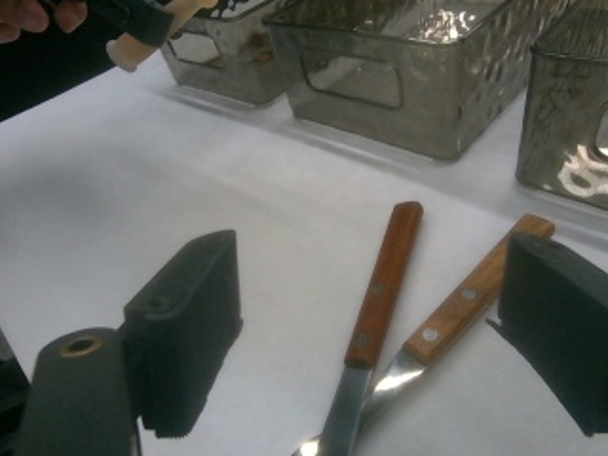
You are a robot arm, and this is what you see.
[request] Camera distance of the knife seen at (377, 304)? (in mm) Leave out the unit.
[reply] 182
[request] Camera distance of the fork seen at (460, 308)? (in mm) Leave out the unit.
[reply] 171
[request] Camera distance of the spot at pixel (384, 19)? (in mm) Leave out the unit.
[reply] 393
